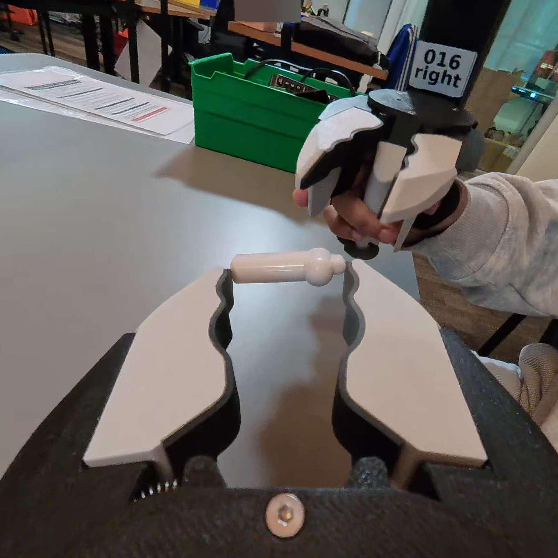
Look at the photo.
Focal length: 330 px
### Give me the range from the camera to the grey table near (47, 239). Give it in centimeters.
27.0 cm.

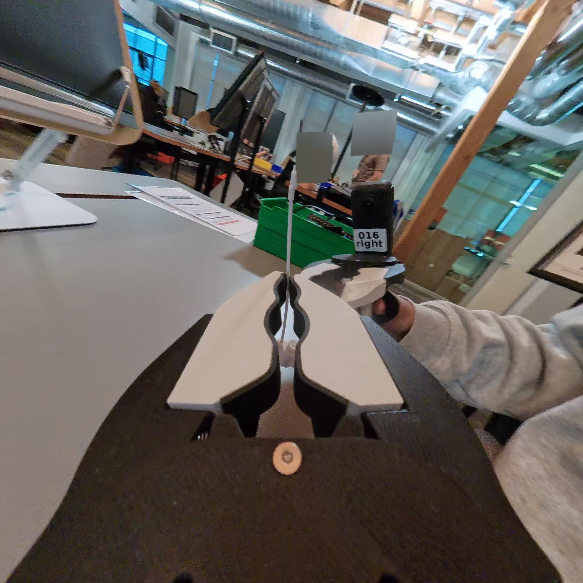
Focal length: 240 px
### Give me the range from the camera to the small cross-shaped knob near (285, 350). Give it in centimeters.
26.1 cm.

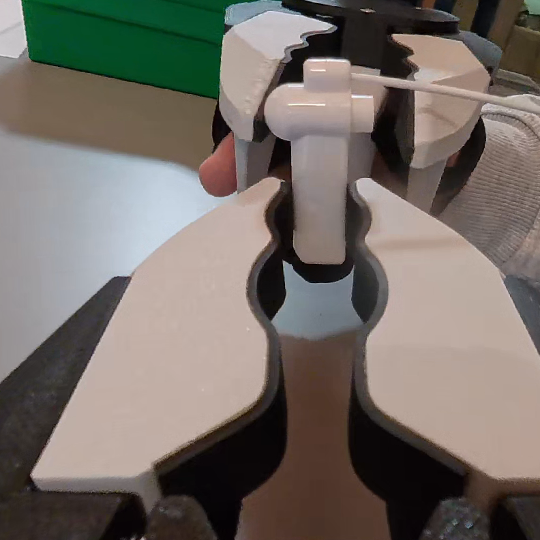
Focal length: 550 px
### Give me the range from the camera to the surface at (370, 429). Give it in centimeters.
7.2 cm.

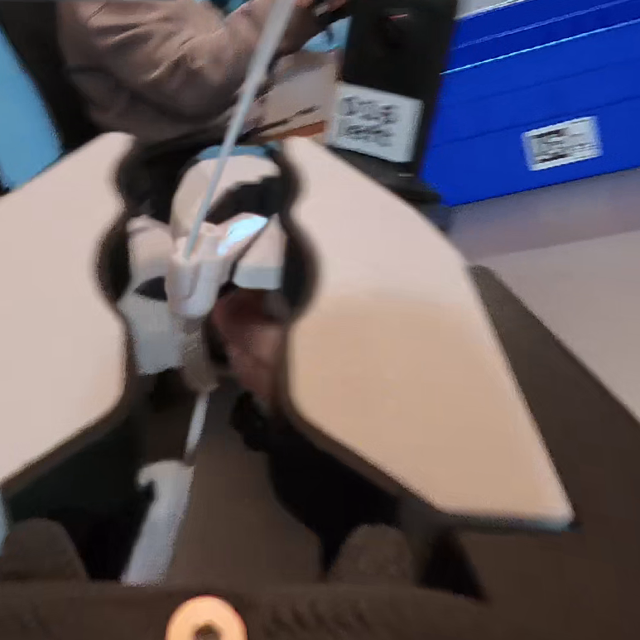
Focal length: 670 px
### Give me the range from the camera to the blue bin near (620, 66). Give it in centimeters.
43.7 cm.

